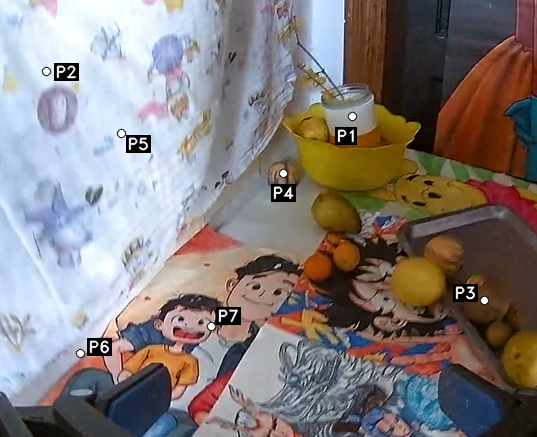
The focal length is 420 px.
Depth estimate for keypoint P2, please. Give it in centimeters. 25.4
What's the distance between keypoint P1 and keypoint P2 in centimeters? 45.9
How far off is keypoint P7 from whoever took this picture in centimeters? 44.3
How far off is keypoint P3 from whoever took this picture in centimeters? 39.4
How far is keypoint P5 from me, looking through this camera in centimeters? 32.7
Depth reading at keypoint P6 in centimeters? 39.0
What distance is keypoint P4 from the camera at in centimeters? 67.2
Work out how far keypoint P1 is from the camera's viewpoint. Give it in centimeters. 61.3
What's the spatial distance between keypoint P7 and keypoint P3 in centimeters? 29.6
